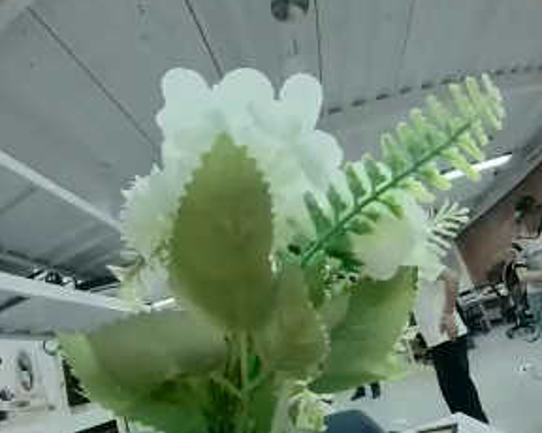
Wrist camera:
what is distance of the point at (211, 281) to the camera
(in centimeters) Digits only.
7.1
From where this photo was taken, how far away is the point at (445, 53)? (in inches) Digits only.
91.1
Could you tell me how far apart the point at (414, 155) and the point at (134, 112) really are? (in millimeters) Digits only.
2287
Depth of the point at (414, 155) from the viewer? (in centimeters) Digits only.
8.6
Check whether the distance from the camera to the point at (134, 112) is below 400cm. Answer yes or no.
Yes
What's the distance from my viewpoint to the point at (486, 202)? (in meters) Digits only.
5.044
